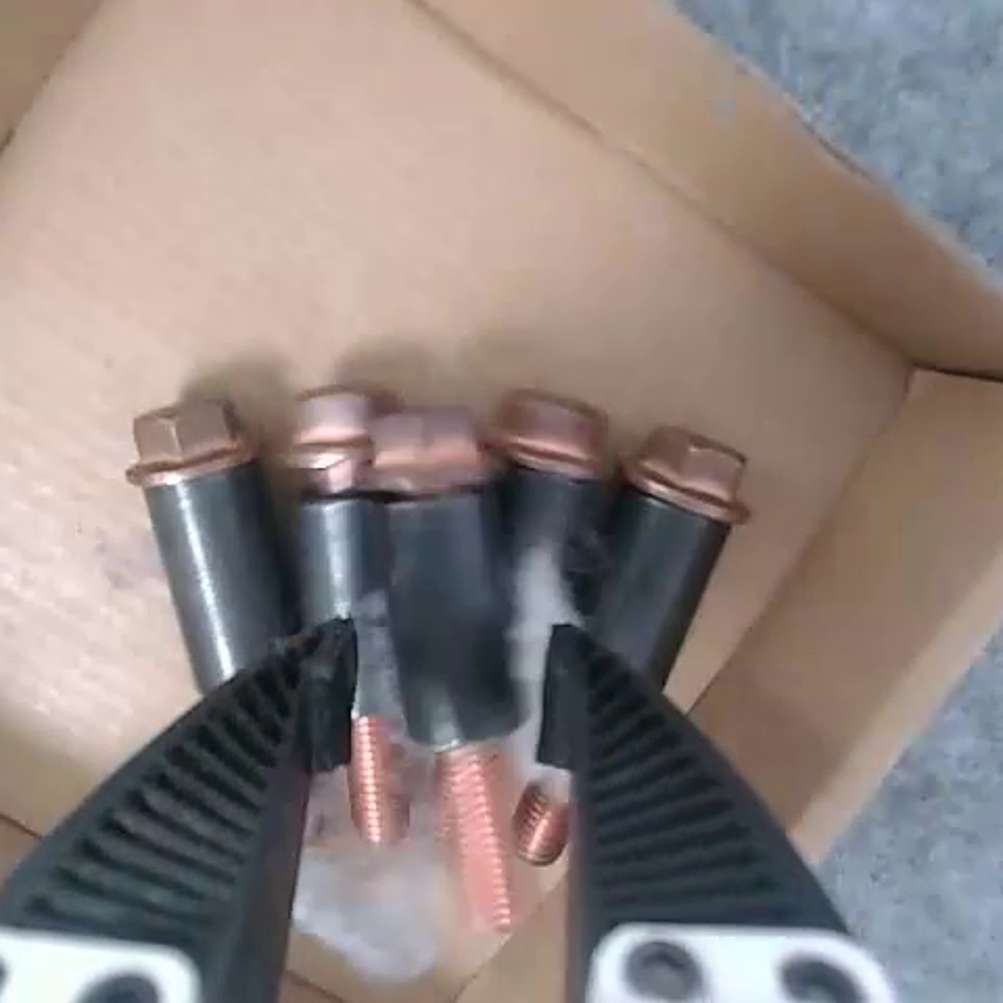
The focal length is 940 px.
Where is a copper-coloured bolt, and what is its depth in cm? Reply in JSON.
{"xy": [682, 469], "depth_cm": 15.4}
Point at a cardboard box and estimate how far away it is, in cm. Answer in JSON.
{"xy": [55, 214], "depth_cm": 14.9}
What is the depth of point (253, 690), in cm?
11.2
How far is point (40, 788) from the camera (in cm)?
16.4
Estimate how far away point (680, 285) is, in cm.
15.9
